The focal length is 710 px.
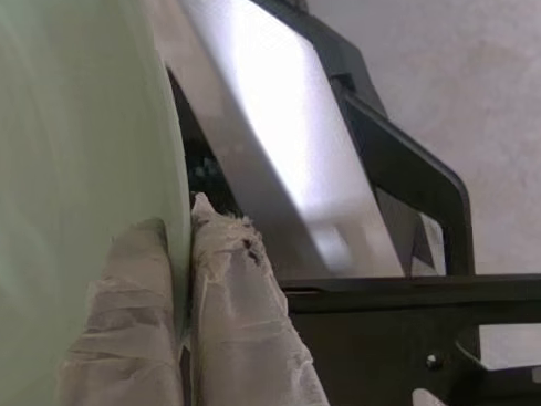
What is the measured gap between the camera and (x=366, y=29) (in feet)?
2.30

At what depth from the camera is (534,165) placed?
706mm

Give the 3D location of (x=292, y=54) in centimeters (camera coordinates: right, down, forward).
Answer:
(1.0, -9.4, 47.6)

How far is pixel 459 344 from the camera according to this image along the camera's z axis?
0.878ft

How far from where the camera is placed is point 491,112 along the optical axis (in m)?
0.70

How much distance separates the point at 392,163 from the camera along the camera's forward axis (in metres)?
0.49

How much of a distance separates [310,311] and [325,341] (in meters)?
0.01

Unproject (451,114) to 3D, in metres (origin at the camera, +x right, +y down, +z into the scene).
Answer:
(0.158, -0.079, 0.706)

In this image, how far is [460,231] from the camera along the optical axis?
1.647 ft

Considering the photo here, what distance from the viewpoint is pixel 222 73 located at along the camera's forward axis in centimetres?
47.1

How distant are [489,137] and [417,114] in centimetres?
6.6

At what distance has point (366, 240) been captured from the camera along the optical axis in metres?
0.50

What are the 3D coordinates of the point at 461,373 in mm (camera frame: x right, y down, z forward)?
(66, 61, 267)

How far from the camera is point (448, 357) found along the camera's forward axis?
0.27 meters
